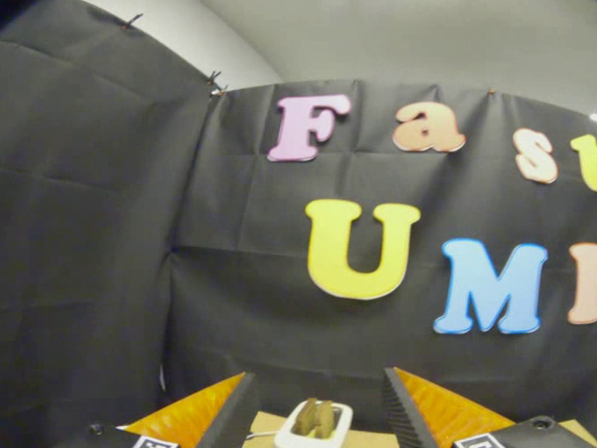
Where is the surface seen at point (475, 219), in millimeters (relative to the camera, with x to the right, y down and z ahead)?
(304, -17, 426)

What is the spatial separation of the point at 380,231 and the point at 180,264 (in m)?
0.409

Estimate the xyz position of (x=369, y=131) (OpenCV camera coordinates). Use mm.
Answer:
(138, -211, 529)

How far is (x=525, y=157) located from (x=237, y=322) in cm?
67.8

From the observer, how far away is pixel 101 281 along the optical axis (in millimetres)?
427

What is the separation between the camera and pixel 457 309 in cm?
39.6

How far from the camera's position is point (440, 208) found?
0.450 metres

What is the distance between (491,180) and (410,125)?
198 millimetres

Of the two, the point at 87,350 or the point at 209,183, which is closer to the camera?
the point at 87,350

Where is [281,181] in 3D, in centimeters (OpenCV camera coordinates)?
(-3.4, -9.5, 55.7)

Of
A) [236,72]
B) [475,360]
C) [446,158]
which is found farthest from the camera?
[236,72]

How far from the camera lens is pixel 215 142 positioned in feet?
2.017

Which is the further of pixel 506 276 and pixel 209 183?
pixel 209 183

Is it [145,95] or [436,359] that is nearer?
[436,359]

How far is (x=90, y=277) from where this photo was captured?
16.12 inches

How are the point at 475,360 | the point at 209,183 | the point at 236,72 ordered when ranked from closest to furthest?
1. the point at 475,360
2. the point at 209,183
3. the point at 236,72

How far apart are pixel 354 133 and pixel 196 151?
0.359 metres

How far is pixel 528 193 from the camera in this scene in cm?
40.4

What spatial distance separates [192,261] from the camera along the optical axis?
0.559 m

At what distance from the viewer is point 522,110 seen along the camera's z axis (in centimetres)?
43.5

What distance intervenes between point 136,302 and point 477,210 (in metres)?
0.670

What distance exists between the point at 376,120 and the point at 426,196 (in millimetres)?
207

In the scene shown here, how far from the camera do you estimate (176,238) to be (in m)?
0.581
